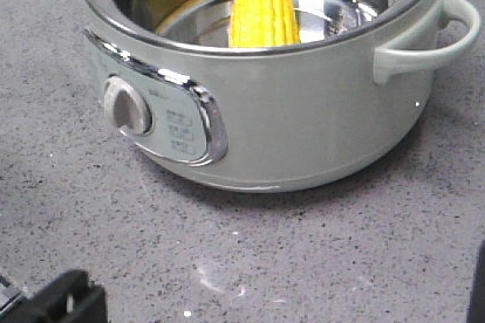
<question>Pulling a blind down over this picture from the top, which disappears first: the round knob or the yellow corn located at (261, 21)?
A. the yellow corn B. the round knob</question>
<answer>A</answer>
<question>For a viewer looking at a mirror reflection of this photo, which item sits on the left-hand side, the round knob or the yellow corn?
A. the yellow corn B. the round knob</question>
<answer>A</answer>
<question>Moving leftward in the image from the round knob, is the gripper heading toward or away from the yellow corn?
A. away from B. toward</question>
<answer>A</answer>
